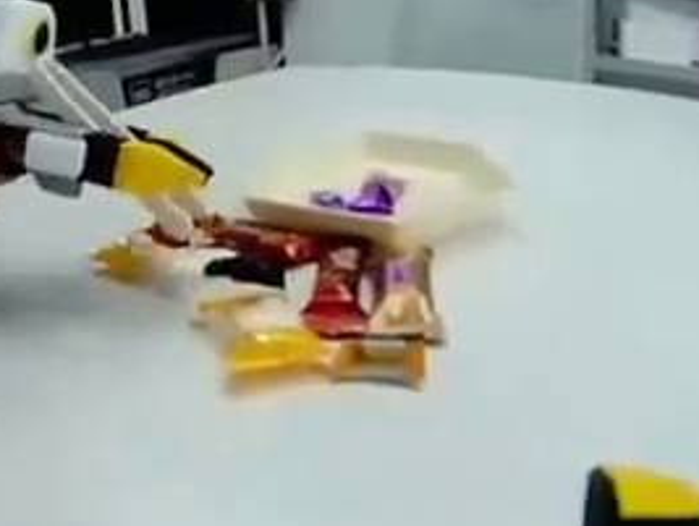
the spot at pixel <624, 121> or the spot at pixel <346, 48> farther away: the spot at pixel <346, 48>
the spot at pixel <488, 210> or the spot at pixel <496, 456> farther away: the spot at pixel <488, 210>
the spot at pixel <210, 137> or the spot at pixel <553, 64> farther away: the spot at pixel <553, 64>
